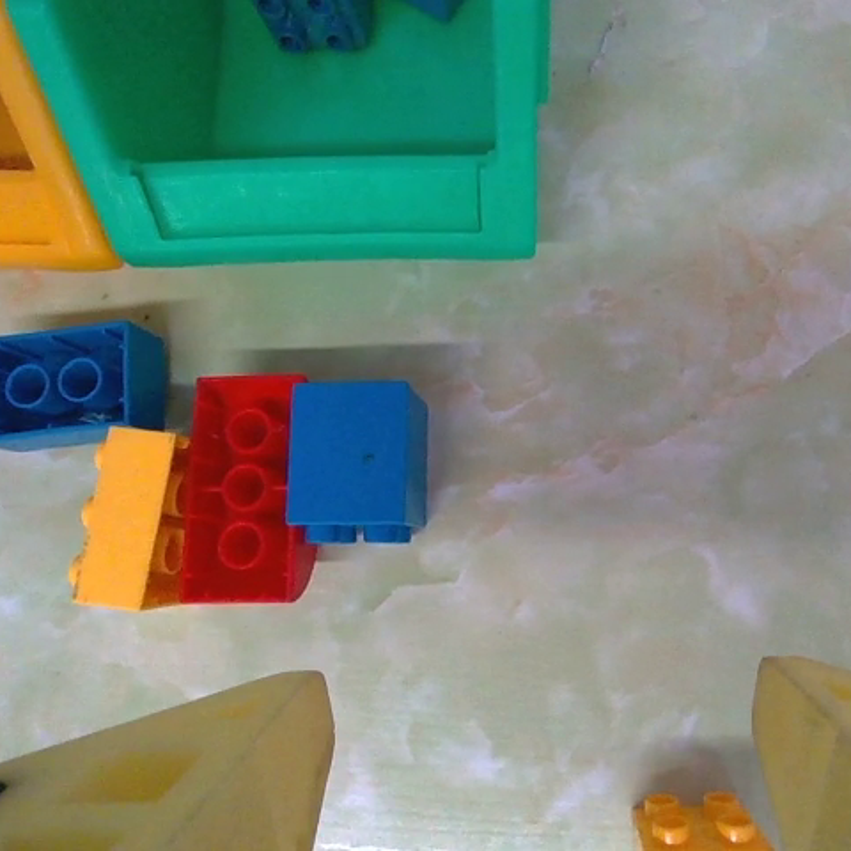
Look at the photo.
Is the blue block near (48, 389) positioned on the right or on the left of the red block near (245, 557), as seen in the image?
Left.
To get to the orange bin near (23, 213), what vertical direction in the photo does the yellow block near (126, 568) need to move in?
Up.
Which direction in the image, down or up, should the red block near (245, 557) be moved toward the orange bin near (23, 213)?
Up.
Relative to the photo, should the orange bin near (23, 213) be pushed down or up so it arrives at the blue block near (48, 389)?
Down.
right or left: where does the orange bin near (23, 213) have to go to get to the red block near (245, 557)?
Right.
